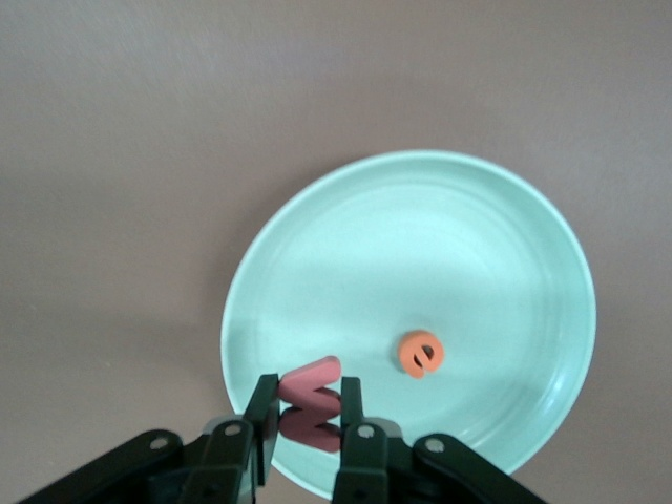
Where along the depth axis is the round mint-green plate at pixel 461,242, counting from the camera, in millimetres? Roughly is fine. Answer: Roughly 222 millimeters.
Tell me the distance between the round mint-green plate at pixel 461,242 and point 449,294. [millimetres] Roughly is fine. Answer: Roughly 30 millimeters.
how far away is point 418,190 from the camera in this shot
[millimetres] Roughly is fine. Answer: Roughly 212 millimeters.
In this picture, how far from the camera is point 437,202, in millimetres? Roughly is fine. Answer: Roughly 215 millimeters.
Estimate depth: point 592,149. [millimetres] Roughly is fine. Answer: Roughly 226 millimeters.
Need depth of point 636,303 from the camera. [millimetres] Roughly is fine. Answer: Roughly 247 millimeters.
